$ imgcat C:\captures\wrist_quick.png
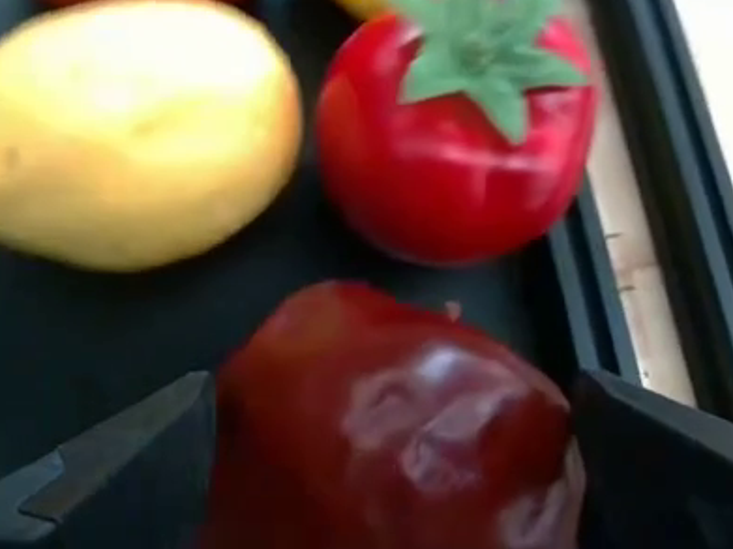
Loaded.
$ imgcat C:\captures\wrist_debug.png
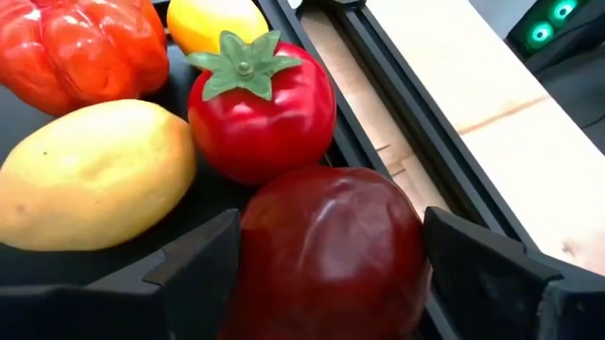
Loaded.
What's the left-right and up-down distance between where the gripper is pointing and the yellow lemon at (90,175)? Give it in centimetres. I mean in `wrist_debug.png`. Left: 10 centimeters, up: 1 centimeter
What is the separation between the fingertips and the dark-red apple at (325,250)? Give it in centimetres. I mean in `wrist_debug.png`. Roughly 2 centimeters
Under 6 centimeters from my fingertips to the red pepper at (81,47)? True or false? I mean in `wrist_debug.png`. False
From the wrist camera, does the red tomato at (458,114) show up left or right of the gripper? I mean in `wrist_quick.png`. Right
